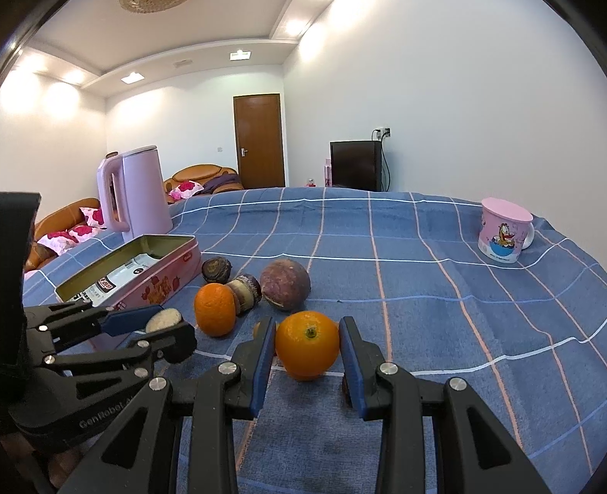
Q1. Compare the depth of pixel x=201, y=136 and pixel x=240, y=402; which is closer to the camera? Tell me briefly.
A1. Pixel x=240, y=402, by the look of it.

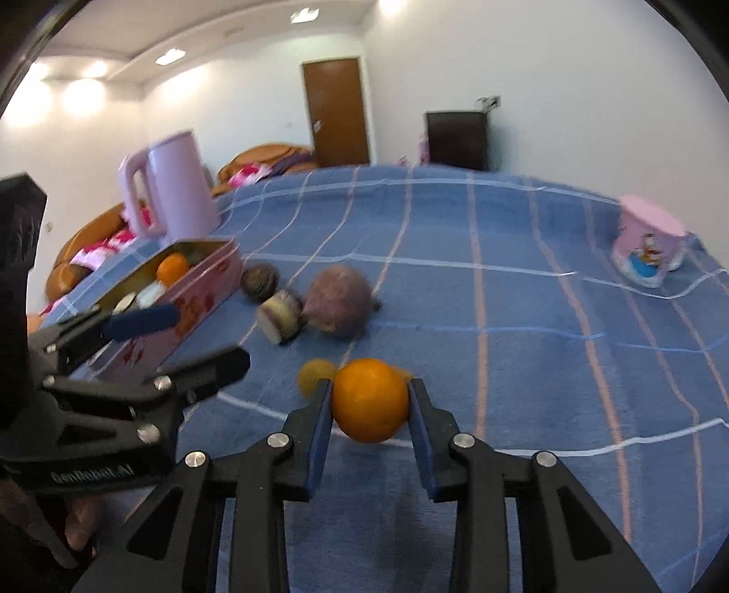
Q2. Compare the depth of pixel x=274, y=172 and pixel x=339, y=531; which is closer to the camera? Tell me briefly.
A2. Pixel x=339, y=531, by the look of it.

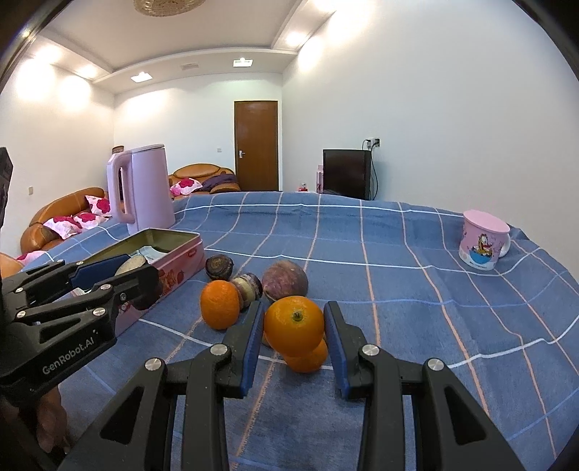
Q3. Compare the depth of pixel x=169, y=290 and pixel x=227, y=158; which is closer to the camera? Tell me briefly.
A3. Pixel x=169, y=290, by the look of it.

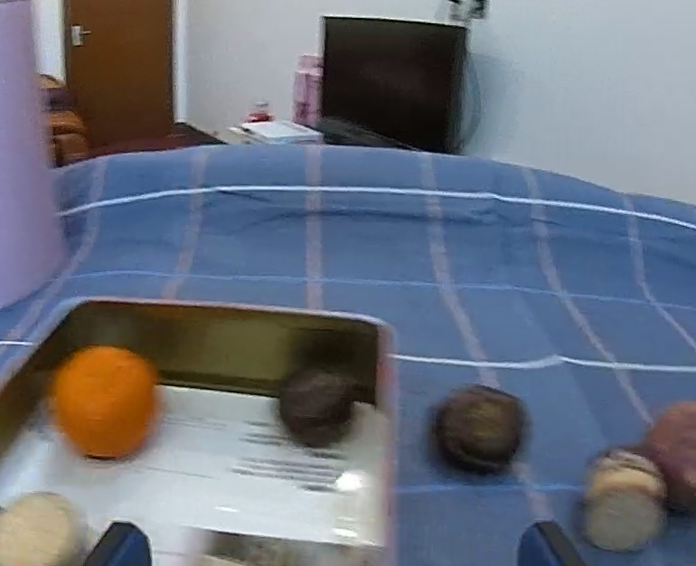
Q4. Compare the depth of pixel x=660, y=174 and pixel x=103, y=212; which is closer to the camera? Tell me briefly.
A4. Pixel x=103, y=212, by the look of it.

